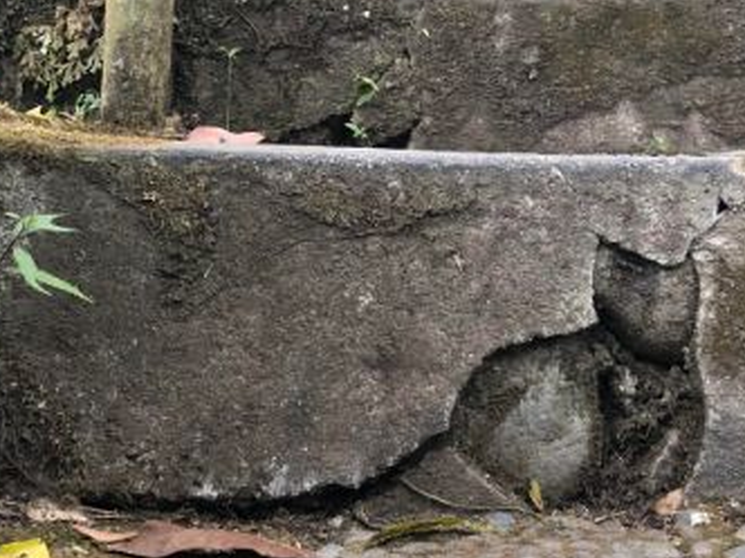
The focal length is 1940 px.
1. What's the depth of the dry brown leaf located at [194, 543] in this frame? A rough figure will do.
I'd say 1.10 metres.
